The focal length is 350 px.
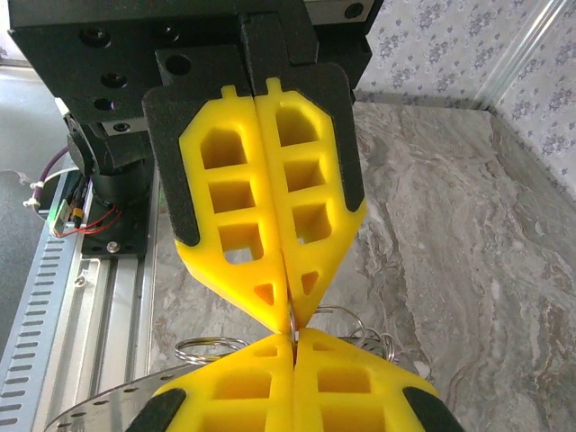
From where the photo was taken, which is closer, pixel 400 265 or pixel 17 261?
pixel 17 261

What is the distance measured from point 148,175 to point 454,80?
70.4cm

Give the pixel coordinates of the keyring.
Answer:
(202,346)

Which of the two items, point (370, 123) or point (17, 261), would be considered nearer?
point (17, 261)

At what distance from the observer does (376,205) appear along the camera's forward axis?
1.783ft

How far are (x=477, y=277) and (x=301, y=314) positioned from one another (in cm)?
48.0

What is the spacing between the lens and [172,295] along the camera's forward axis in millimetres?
394

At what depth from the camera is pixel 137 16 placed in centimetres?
8.2

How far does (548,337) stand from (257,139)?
529 millimetres

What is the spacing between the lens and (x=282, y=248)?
0.089 meters

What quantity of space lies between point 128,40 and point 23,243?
1.374ft

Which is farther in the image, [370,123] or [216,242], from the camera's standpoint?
[370,123]

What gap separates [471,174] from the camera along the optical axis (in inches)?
25.18

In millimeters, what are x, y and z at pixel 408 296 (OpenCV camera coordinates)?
(153, 103, 450)

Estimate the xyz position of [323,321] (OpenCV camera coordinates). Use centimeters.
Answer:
(4.0, 12.2, 40.7)

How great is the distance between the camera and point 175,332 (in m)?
0.369

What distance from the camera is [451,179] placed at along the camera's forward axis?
24.37 inches

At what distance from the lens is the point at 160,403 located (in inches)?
2.36
